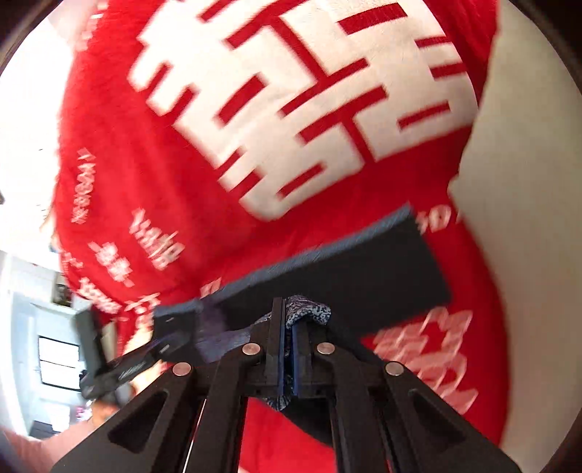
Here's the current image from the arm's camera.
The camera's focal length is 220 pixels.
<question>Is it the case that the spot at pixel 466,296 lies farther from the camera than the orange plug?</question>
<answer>I don't see an orange plug.</answer>
